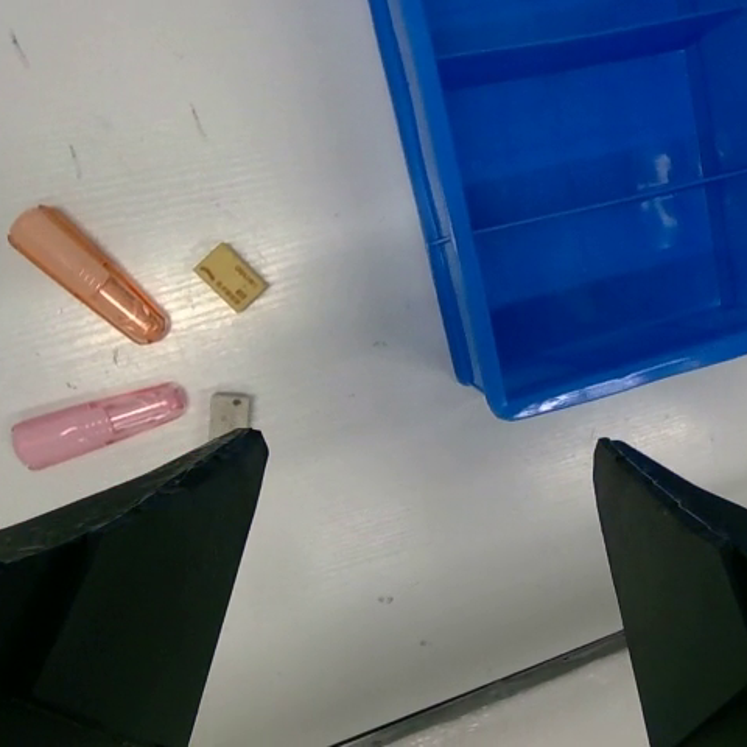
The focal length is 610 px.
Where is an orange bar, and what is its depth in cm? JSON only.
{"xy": [42, 234], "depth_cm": 30.0}
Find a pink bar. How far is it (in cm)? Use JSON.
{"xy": [50, 439], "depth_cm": 31.4}
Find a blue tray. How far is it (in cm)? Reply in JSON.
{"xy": [613, 167], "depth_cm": 37.0}
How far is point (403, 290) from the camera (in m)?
0.357
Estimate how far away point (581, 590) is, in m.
0.412
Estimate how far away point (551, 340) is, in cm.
37.6
